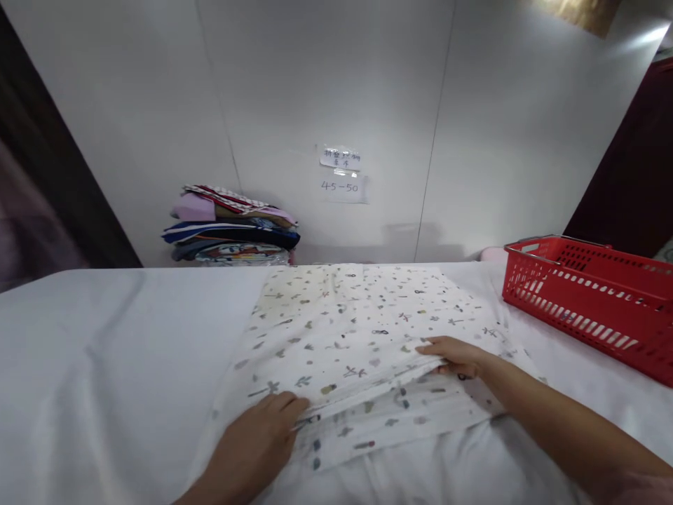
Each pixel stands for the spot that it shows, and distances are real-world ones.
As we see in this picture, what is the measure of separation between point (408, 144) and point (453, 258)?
1072 mm

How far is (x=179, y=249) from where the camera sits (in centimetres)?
106.8

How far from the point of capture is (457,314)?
0.531 meters

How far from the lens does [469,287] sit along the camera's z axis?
652 millimetres

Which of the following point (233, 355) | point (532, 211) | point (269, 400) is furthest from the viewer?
point (532, 211)

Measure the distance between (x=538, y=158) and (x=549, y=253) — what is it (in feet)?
3.936

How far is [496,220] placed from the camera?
4.494ft

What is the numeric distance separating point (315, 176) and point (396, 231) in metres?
0.648

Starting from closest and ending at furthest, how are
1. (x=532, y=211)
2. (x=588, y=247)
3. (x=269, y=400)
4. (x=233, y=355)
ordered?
(x=269, y=400) < (x=233, y=355) < (x=588, y=247) < (x=532, y=211)

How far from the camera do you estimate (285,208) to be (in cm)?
130.7

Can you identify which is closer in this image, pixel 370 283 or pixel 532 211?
pixel 370 283

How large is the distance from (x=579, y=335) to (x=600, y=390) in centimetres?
16.2

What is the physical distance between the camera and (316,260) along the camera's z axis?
57.67 inches

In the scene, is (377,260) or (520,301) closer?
(520,301)

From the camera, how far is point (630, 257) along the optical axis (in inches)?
16.70

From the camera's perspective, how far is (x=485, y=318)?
0.502 meters

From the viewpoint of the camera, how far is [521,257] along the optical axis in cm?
47.0

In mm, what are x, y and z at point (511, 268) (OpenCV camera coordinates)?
(489, 63, 512)

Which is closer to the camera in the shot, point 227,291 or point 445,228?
point 227,291

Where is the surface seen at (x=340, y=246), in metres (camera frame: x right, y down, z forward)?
(0.038, -0.048, 1.443)

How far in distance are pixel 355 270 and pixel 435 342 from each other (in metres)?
0.458

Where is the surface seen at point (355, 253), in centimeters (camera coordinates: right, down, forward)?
(13.4, 0.9, 149.2)

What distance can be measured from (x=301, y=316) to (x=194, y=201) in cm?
80.2
